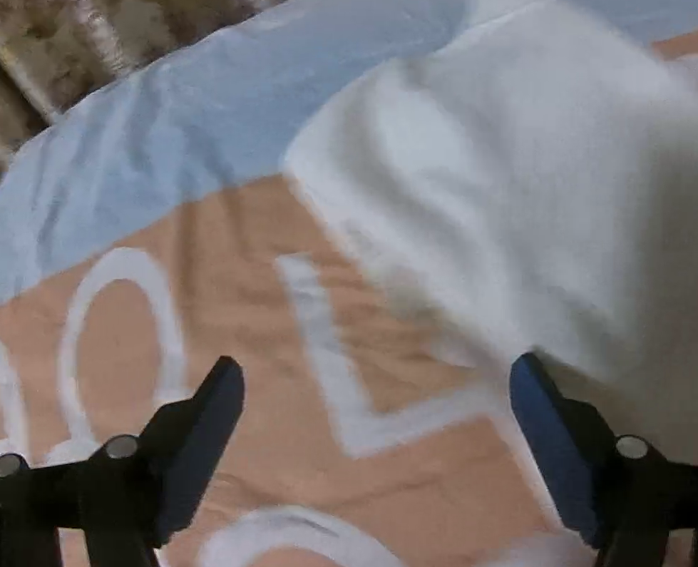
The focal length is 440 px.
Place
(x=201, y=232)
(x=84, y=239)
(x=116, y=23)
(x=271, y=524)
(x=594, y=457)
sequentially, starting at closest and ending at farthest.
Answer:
1. (x=594, y=457)
2. (x=271, y=524)
3. (x=201, y=232)
4. (x=84, y=239)
5. (x=116, y=23)

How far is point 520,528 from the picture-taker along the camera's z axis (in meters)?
0.137

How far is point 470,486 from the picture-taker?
0.151m

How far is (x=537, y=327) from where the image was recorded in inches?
5.07

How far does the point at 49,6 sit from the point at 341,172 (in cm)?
61.8

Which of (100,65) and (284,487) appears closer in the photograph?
(284,487)

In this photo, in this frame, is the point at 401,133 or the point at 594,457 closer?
the point at 594,457

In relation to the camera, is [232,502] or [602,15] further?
[602,15]

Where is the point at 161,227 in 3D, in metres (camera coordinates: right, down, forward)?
(-0.119, -0.033, 0.258)

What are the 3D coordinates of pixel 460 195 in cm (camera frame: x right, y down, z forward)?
(4.2, -3.3, 15.9)

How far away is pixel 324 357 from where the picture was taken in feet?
0.631

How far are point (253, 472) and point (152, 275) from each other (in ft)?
0.432

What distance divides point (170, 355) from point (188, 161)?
142mm

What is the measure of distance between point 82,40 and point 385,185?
0.634 m

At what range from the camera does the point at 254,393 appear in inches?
7.57

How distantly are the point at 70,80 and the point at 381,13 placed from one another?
513 mm

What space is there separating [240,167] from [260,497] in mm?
194

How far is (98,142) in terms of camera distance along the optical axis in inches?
12.92

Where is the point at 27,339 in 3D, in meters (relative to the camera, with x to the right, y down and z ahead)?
(-0.227, 0.045, 0.247)

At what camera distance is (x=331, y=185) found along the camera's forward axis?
0.184m

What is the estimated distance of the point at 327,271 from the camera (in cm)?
21.2

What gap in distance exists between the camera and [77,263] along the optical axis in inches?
10.50

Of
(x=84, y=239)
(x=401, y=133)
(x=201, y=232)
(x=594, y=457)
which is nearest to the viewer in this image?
(x=594, y=457)
